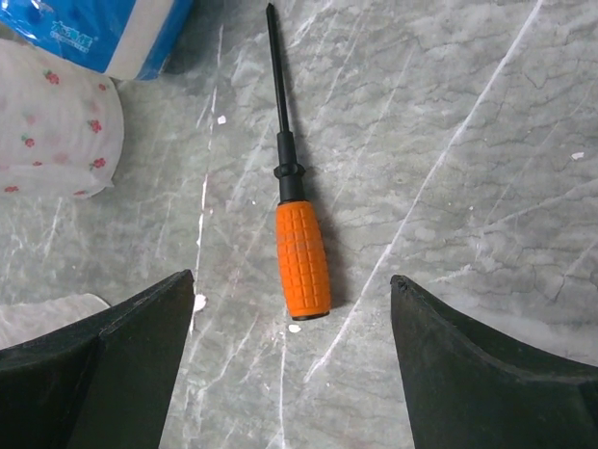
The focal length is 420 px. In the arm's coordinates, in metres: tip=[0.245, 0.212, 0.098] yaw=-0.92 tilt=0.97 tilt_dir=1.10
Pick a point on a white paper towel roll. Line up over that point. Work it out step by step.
White paper towel roll: pixel (7, 127)
Spot straight below the gripper: (383, 260)
Gap right in the picture ≈ -0.213 m
Gap up in the picture ≈ 0.079 m
Picture right, in the arm's axes = (cos(yaw), sin(yaw)) = (cos(-0.92), sin(-0.92)) = (0.606, -0.796)
Picture up, in the arm's axes = (-sin(yaw), cos(yaw)) = (0.796, 0.606)
Move = gap right * picture right + gap up * picture up = -0.213 * (0.606, -0.796) + 0.079 * (0.796, 0.606) = (-0.066, 0.217) m
Target = tip + move = (0.245, 0.212) + (-0.066, 0.217) = (0.179, 0.429) m
Distance to move = sqrt((-0.066)^2 + 0.217^2) = 0.227 m
Lined up before the move (within 0.02 m)? 0.227 >= 0.02, so no
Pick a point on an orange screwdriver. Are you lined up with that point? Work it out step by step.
Orange screwdriver: pixel (301, 254)
Spot straight below the gripper: (383, 260)
Gap right in the picture ≈ -0.035 m
Gap up in the picture ≈ 0.003 m
Picture right, in the arm's axes = (cos(yaw), sin(yaw)) = (cos(-0.92), sin(-0.92)) = (0.606, -0.796)
Picture up, in the arm's axes = (-sin(yaw), cos(yaw)) = (0.796, 0.606)
Move = gap right * picture right + gap up * picture up = -0.035 * (0.606, -0.796) + 0.003 * (0.796, 0.606) = (-0.019, 0.030) m
Target = tip + move = (0.245, 0.212) + (-0.019, 0.030) = (0.226, 0.242) m
Distance to move = sqrt((-0.019)^2 + 0.030^2) = 0.036 m
Lined up (within 0.02 m)? 0.036 >= 0.02, so no
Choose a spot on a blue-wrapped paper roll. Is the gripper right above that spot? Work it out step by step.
Blue-wrapped paper roll: pixel (115, 36)
Spot straight below the gripper: (383, 260)
Gap right in the picture ≈ -0.131 m
Gap up in the picture ≈ 0.124 m
Picture right, in the arm's axes = (cos(yaw), sin(yaw)) = (cos(-0.92), sin(-0.92)) = (0.606, -0.796)
Picture up, in the arm's axes = (-sin(yaw), cos(yaw)) = (0.796, 0.606)
Move = gap right * picture right + gap up * picture up = -0.131 * (0.606, -0.796) + 0.124 * (0.796, 0.606) = (0.019, 0.179) m
Target = tip + move = (0.245, 0.212) + (0.019, 0.179) = (0.264, 0.391) m
Distance to move = sqrt(0.019^2 + 0.179^2) = 0.180 m
Lined up (within 0.02 m)? 0.180 >= 0.02, so no
